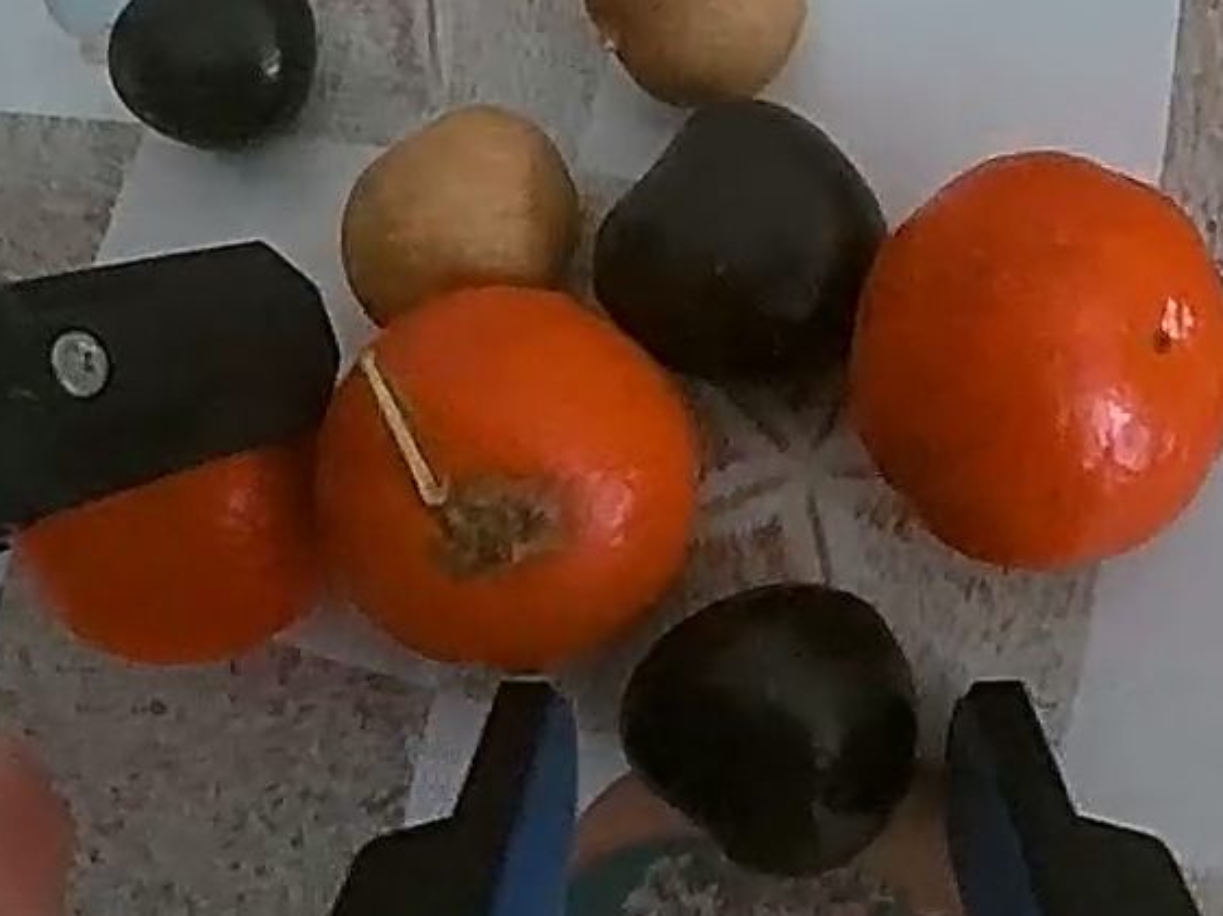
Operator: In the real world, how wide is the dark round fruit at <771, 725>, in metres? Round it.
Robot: 0.03 metres.
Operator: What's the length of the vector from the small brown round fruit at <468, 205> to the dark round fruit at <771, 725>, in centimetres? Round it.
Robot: 6 centimetres.
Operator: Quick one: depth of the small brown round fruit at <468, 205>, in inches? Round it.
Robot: 5 inches.
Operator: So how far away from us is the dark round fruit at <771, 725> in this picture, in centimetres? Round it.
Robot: 11 centimetres.
